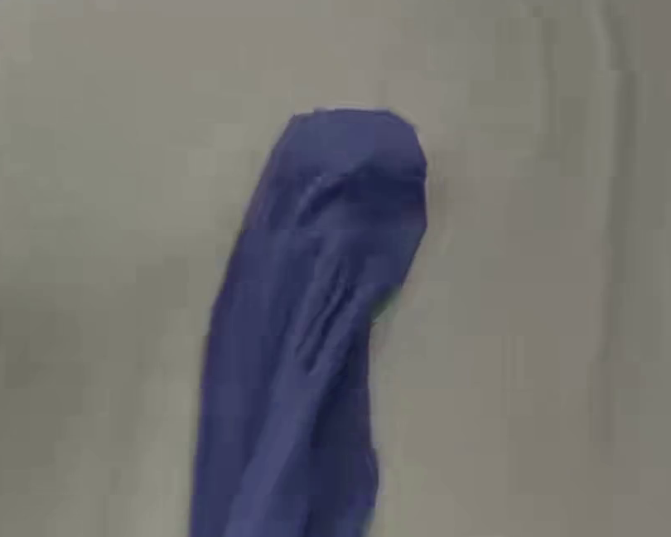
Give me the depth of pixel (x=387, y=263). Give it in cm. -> Pixel (x=387, y=263) sits about 26 centimeters away.
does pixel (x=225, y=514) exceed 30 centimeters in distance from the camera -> no
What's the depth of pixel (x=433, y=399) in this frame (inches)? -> Its depth is about 9 inches.
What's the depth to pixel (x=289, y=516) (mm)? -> Somewhere near 186 millimeters.
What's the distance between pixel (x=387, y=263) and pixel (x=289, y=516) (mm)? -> My estimate is 137 millimeters.
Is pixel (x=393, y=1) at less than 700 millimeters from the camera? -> yes
